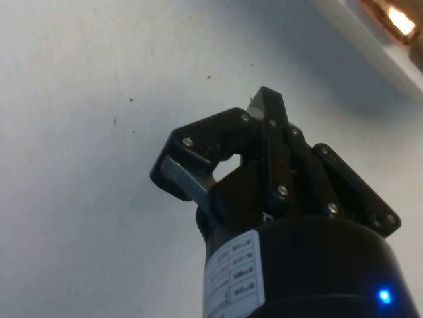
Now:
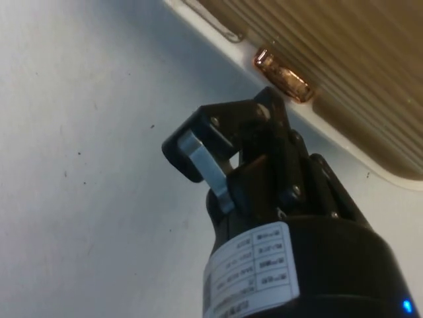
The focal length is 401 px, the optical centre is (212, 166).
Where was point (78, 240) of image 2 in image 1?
[122, 191]
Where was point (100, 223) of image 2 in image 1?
[146, 176]
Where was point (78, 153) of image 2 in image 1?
[130, 99]
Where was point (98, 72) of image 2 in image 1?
[158, 13]
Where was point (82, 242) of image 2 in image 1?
[127, 193]
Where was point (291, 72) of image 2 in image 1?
[398, 10]
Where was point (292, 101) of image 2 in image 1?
[390, 45]
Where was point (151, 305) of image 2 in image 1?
[189, 264]
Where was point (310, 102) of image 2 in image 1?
[411, 45]
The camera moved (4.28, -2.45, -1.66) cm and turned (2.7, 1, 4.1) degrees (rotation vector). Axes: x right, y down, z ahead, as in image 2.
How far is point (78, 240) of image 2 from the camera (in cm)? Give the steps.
Same point in image 1: (122, 191)
Lens distortion: small
With the camera's turn undone = (122, 191) rotated by (-2.7, -1, -4.1) degrees = (117, 217)
Shift in x = 117 - 78 = 39 px
Pixels from centre = 117 - 212 = -95 px
Depth = (focal length * move right - pixels from centre * move ahead) / shift = (401 * 4.28 - (-95) * (-1.66)) / 39 = (1716.28 - 157.7) / 39 = 1558.58 / 39 = 40.0 cm
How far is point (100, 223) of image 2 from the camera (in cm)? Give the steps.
Same point in image 1: (146, 176)
Lens distortion: small
With the camera's turn undone = (146, 176) rotated by (-2.7, -1, -4.1) degrees = (140, 200)
Shift in x = 140 - 100 = 40 px
Pixels from centre = 140 - 212 = -72 px
Depth = (focal length * move right - pixels from centre * move ahead) / shift = (401 * 4.28 - (-72) * (-1.66)) / 40 = (1716.28 - 119.52) / 40 = 1596.76 / 40 = 39.9 cm
